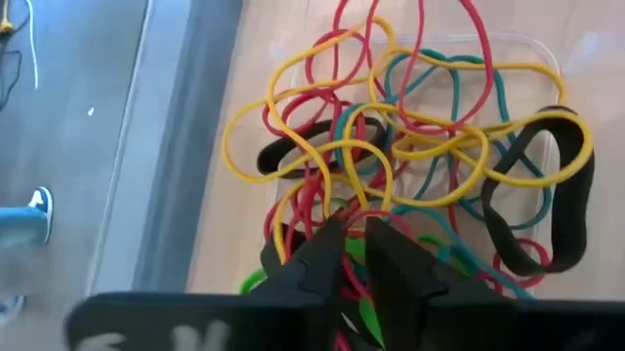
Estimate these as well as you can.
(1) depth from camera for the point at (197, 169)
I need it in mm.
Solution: About 174 millimeters
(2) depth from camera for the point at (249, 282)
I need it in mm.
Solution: About 149 millimeters
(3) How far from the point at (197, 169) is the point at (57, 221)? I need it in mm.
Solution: About 121 millimeters
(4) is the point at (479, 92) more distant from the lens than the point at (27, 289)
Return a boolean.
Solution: False
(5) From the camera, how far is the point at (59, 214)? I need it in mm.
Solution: About 212 millimeters
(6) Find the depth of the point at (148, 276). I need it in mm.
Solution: About 174 millimeters
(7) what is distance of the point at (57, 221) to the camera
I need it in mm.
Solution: About 212 millimeters
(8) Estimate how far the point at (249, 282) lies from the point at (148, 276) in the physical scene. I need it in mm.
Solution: About 66 millimeters
